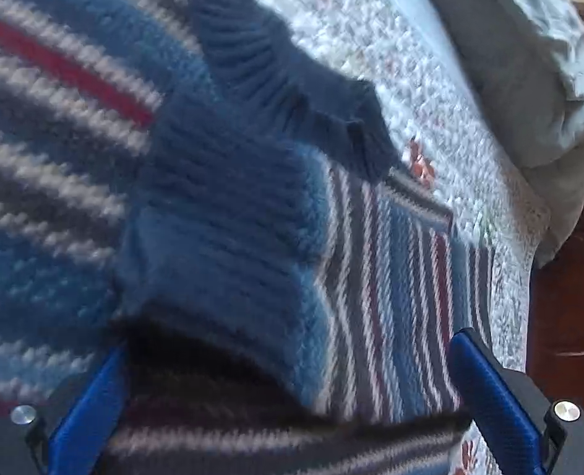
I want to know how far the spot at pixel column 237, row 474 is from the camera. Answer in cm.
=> approx. 12.7 centimeters
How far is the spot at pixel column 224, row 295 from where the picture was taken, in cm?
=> approx. 12.1 centimeters
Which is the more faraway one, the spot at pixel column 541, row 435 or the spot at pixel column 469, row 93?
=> the spot at pixel column 469, row 93
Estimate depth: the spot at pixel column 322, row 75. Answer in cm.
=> approx. 22.2 centimeters
